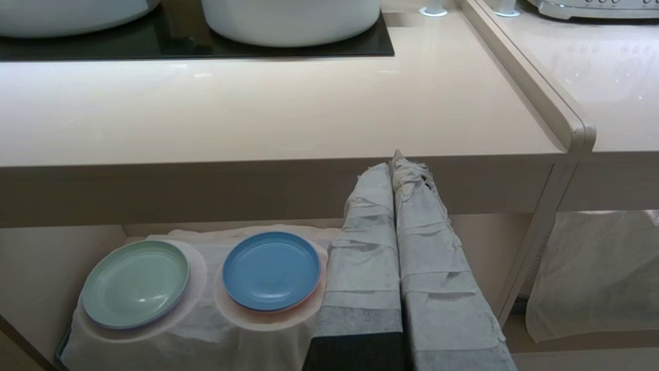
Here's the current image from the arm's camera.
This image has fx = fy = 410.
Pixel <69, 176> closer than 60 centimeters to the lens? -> yep
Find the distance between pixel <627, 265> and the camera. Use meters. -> 0.729
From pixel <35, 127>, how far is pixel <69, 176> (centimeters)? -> 10.9
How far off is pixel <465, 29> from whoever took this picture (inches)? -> 28.9
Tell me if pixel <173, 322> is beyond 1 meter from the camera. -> nope
